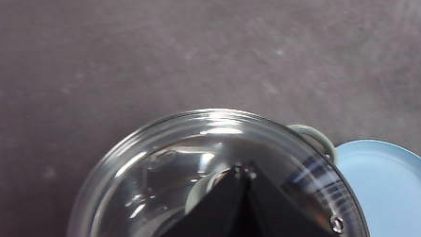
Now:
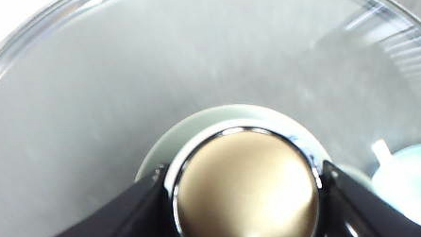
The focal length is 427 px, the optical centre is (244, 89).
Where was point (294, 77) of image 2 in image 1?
[261, 75]
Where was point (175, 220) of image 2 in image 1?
moved
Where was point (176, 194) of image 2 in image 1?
moved
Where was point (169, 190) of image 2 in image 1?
moved
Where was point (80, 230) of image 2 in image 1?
on the gripper
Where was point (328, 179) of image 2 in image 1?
on the gripper
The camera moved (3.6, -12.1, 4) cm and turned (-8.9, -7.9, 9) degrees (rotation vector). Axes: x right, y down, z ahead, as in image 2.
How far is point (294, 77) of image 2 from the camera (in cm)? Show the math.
Match in image 1: (261, 75)
Lens distortion: small
Without the rotation = (261, 75) rotated by (8.9, 7.9, -9) degrees = (314, 0)
Disparity in y = 0 - 77 = -77 px
Pixels from centre = 0 - 89 = -89 px
Depth = (focal length * move down - pixels from centre * move ahead) / disparity = (427 * (-12.1) - (-89) * 4) / (-77) = (-5166.7 - (-356)) / (-77) = -4810.7 / (-77) = 62.5 cm
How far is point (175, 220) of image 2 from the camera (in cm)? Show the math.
Match in image 1: it moved, so can't triangulate
Depth by eye: about 10.6 cm
